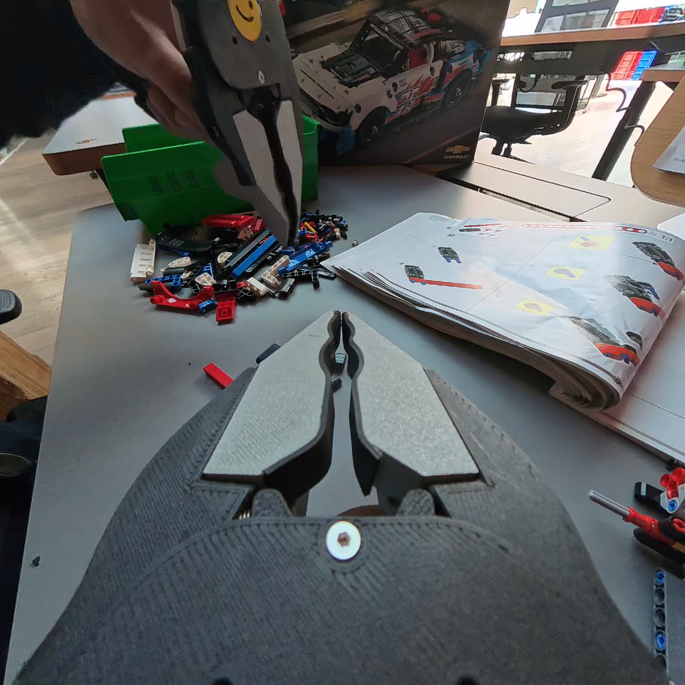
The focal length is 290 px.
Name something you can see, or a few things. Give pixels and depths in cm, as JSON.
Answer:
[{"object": "open instruction booklet", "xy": [519, 288], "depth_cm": 24.6}, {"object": "grey table", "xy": [129, 352], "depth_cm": 25.9}, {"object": "part-built assembly", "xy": [672, 484], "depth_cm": 14.7}, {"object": "red tile", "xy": [218, 374], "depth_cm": 22.6}, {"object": "green bin", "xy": [166, 181], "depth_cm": 38.3}, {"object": "car-model box", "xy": [400, 81], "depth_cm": 49.7}]

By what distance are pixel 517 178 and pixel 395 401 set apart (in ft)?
1.902

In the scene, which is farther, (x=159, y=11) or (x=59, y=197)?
(x=59, y=197)

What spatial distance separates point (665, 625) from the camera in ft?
0.381

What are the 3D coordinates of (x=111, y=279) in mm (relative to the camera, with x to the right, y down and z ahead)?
(-279, -76, 348)

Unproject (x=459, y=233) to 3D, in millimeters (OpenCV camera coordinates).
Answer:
(144, -133, 353)

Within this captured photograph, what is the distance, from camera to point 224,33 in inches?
6.42

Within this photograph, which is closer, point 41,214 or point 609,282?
point 609,282

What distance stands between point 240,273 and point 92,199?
3.469 metres

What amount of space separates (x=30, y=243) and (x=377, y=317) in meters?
3.043

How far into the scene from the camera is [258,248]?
13.84 inches

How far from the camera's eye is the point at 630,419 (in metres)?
0.182

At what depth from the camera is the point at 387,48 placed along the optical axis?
47.1cm

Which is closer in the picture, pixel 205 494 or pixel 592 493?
pixel 205 494

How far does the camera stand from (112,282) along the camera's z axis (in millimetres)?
342

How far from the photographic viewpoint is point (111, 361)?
25.3 cm

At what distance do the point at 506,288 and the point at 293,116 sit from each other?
0.735 feet

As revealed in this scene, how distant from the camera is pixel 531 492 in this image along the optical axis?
2.41 inches
